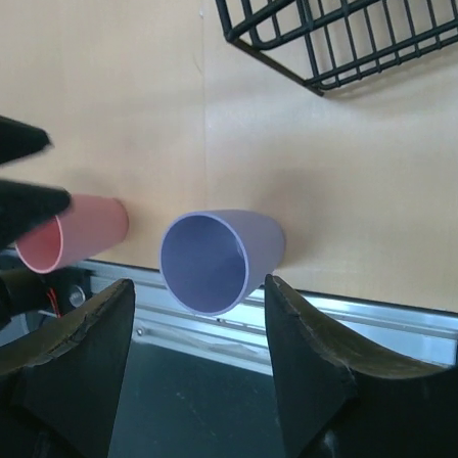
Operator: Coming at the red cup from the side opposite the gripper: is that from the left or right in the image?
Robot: left
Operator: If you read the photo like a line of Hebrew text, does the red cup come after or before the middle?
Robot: after
